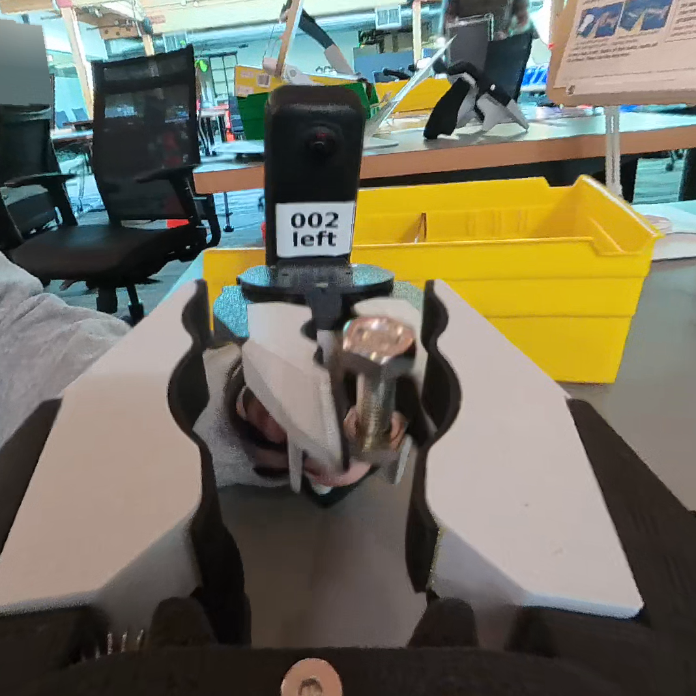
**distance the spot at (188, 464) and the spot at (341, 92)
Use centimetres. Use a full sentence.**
distance from the spot at (188, 464) to the spot at (341, 92) is roughly 20.0 centimetres

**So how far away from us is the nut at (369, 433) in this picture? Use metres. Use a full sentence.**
The camera sees the nut at (369, 433) at a depth of 0.135 metres.

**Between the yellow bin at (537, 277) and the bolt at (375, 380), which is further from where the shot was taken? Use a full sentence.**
Between the bolt at (375, 380) and the yellow bin at (537, 277), the object deeper in the scene is the yellow bin.

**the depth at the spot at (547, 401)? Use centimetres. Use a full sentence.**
The spot at (547, 401) appears at a camera distance of 9.4 centimetres.

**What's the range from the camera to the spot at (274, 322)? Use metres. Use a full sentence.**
The depth of the spot at (274, 322) is 0.190 metres.

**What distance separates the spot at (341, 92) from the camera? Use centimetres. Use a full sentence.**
In this image, the depth of the spot at (341, 92) is roughly 22.9 centimetres.

